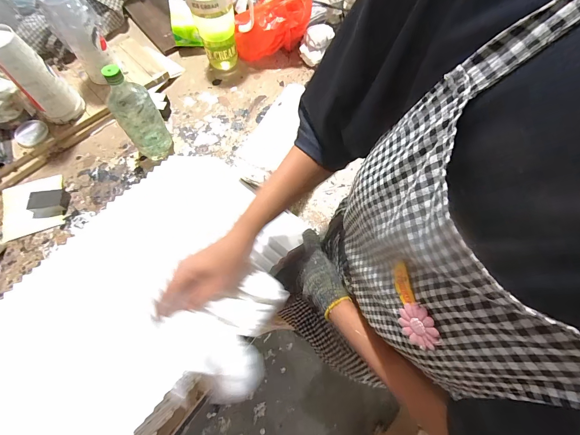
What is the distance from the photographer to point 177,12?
2.317 feet

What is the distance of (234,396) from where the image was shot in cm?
30.4

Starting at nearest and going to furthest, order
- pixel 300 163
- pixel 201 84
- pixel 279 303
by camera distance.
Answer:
pixel 279 303, pixel 300 163, pixel 201 84

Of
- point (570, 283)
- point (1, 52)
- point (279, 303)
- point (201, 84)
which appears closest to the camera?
point (570, 283)

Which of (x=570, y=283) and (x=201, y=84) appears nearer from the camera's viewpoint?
(x=570, y=283)

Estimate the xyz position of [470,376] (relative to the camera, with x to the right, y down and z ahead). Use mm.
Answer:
(139, 123, 216)

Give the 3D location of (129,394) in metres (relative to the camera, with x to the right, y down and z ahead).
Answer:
(-0.215, 0.237, 0.373)

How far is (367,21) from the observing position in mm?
237

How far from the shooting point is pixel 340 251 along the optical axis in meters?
0.459

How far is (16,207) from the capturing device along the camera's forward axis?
57.4 cm

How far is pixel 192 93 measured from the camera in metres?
0.707

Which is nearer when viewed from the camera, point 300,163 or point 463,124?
point 463,124

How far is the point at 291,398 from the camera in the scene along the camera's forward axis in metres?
1.067

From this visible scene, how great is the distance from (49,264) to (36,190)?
10.00 inches

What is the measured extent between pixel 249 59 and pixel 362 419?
127.1 cm

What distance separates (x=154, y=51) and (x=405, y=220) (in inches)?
31.84

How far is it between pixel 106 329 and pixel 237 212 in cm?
29.8

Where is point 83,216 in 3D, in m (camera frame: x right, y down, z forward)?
(-0.424, -0.002, 0.574)

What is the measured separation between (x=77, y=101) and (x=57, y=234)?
30.0cm

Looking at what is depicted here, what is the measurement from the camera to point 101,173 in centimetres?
61.6

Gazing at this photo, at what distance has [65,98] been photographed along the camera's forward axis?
58.5 centimetres

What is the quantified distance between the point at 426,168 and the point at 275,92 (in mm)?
594
